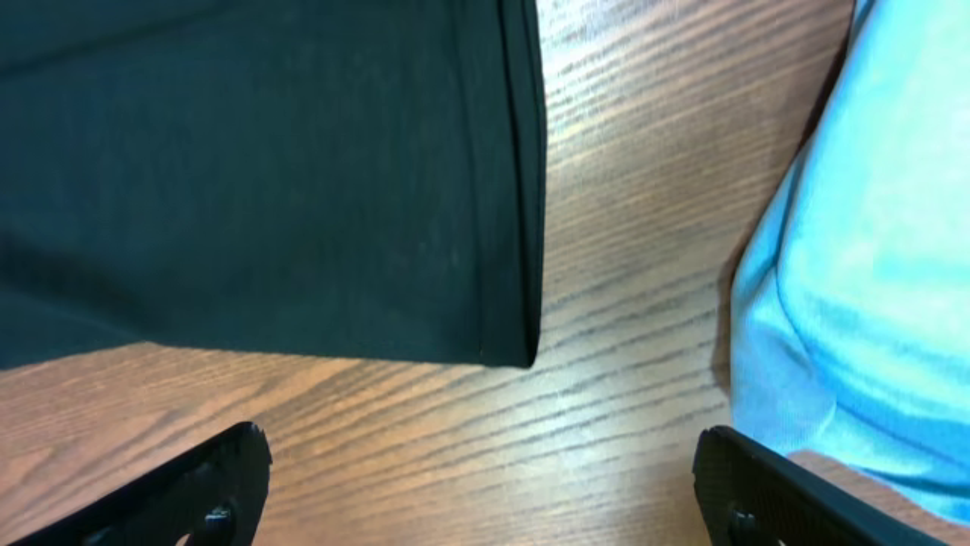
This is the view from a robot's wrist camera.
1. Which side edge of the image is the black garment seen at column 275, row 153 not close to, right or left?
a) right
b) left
a
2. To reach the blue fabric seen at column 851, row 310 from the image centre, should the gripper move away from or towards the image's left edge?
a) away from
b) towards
a
